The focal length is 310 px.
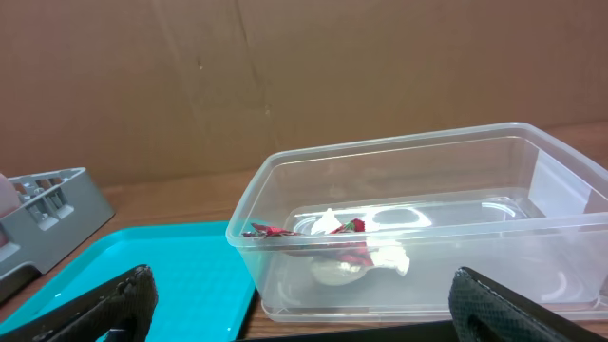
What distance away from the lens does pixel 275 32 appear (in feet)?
1.76

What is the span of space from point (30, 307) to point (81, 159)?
1.400ft

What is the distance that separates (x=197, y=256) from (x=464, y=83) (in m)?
0.52

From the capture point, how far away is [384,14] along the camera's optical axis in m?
0.50

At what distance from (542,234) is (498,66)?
1.363ft

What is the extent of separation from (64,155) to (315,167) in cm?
65.3

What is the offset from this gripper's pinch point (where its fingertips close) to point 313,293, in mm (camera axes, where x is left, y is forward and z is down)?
(-11, 192, 80)

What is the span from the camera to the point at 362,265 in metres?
0.26

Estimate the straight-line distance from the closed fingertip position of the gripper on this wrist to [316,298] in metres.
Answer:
0.22

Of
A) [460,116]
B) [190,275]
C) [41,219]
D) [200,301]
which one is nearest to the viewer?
[200,301]

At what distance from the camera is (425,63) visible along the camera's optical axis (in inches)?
20.93

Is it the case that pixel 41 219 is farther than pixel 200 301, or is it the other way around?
pixel 41 219

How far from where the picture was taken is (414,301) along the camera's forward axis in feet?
0.91

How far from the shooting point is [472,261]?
24.0 cm

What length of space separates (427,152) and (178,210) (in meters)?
0.43

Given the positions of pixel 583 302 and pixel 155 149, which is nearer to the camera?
pixel 583 302

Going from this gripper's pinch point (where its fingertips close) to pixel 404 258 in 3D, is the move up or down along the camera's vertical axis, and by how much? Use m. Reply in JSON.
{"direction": "down", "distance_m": 0.036}

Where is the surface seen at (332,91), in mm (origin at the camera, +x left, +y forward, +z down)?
(-57, 573, -145)

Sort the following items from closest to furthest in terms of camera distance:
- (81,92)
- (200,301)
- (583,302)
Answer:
1. (583,302)
2. (200,301)
3. (81,92)

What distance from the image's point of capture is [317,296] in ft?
0.95

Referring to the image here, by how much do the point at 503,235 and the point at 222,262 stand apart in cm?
31.4

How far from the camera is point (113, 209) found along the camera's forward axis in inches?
23.91

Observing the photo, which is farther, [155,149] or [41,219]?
[155,149]

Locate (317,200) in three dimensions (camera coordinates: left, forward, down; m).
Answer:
(-0.023, 0.441, 0.044)

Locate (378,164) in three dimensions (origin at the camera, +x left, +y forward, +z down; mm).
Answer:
(-100, 402, -7)

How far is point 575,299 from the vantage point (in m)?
0.25

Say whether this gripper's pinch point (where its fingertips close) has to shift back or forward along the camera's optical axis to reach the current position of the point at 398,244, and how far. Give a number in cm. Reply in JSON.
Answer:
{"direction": "forward", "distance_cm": 13.8}
